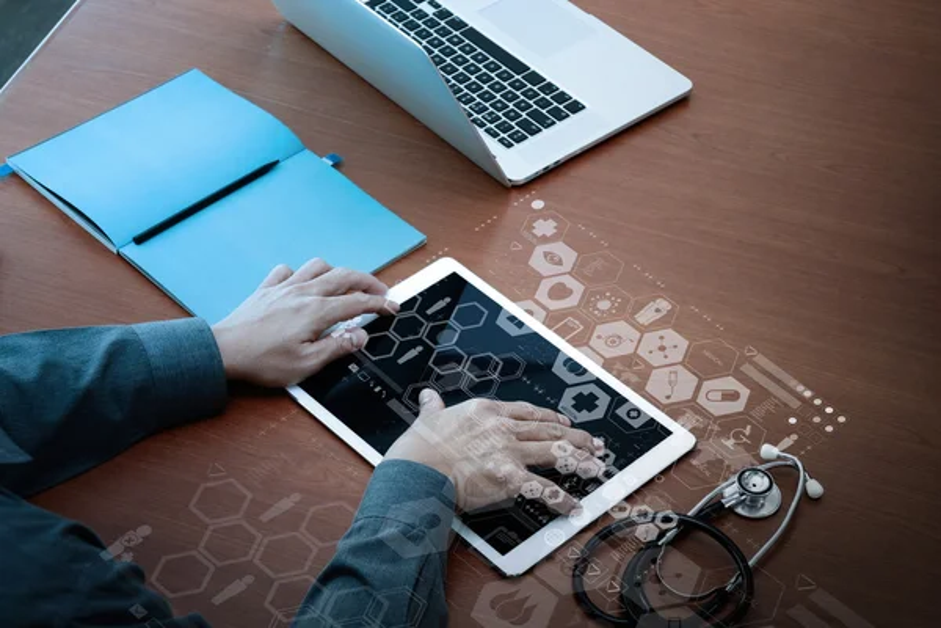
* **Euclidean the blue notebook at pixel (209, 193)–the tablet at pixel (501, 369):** 0.32 metres
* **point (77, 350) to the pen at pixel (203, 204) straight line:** 0.21 metres
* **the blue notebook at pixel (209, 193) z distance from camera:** 1.59 metres
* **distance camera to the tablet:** 1.47 metres
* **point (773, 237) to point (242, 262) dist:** 0.46 metres
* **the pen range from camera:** 1.59 metres
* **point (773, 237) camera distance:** 1.58 metres
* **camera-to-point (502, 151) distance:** 1.63 metres
